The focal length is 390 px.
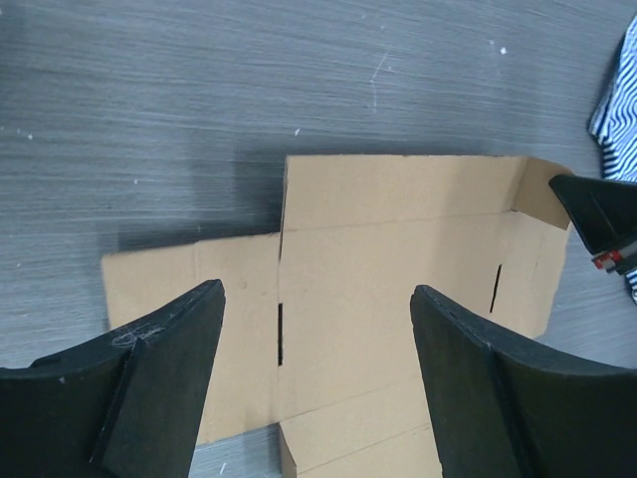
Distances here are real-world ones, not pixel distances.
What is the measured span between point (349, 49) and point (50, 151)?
0.798ft

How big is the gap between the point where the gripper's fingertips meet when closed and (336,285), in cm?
18.9

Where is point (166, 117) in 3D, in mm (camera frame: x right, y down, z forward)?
(-109, -89, 279)

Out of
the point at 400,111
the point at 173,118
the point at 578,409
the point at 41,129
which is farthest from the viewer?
the point at 400,111

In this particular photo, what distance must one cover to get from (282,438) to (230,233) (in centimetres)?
19.5

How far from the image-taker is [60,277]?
26.3cm

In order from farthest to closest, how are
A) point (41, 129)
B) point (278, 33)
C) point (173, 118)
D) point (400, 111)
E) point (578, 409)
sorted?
point (400, 111) → point (278, 33) → point (173, 118) → point (41, 129) → point (578, 409)

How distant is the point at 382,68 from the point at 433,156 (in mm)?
95

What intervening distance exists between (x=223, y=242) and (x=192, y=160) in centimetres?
6.7

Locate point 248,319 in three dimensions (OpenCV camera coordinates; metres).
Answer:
(-0.055, 0.061, 0.306)

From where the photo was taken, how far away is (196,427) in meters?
0.12

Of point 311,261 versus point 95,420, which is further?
point 311,261

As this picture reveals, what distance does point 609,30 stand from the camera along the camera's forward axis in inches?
19.44

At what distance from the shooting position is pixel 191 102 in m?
0.28

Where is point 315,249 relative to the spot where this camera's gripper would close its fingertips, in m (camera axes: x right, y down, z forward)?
(-0.001, -0.010, 0.167)

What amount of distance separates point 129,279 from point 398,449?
33.7cm

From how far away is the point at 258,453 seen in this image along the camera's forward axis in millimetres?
351

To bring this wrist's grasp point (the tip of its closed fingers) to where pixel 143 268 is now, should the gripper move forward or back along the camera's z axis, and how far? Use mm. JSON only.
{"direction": "forward", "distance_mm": 109}

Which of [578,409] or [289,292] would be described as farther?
[289,292]

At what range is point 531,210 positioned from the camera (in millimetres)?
388

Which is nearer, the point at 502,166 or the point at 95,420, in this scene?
the point at 95,420

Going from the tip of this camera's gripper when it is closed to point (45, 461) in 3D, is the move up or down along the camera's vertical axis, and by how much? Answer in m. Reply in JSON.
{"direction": "down", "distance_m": 0.017}

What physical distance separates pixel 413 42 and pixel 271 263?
24.7 centimetres

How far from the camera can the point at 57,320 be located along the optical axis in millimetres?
266

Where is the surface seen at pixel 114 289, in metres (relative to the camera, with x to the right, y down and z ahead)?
(-0.133, 0.031, 0.252)

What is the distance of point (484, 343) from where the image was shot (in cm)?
8.7

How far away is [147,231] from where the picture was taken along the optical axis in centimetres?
28.4
